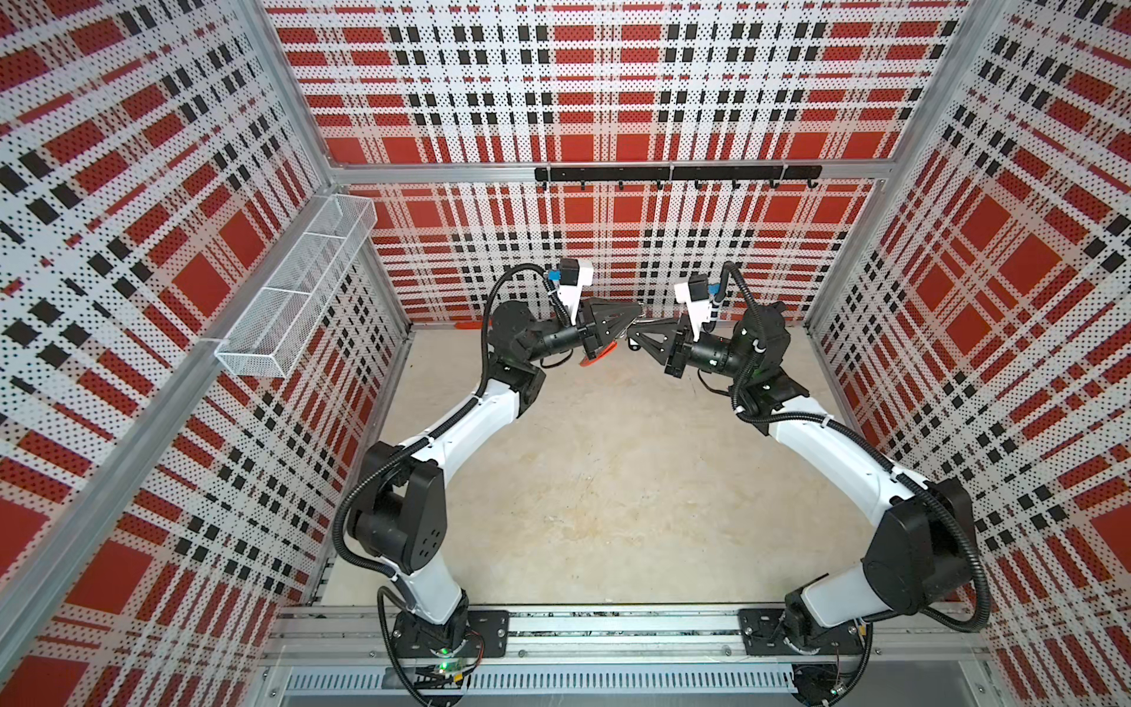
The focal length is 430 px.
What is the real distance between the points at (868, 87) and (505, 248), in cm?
83.1
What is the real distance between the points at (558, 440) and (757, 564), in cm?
47.8
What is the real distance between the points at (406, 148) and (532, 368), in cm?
59.2
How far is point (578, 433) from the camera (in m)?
1.018
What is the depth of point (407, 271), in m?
1.152
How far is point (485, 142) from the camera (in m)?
0.894
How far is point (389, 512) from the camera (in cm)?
48.2
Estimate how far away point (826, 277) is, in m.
1.162
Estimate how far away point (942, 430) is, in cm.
82.3
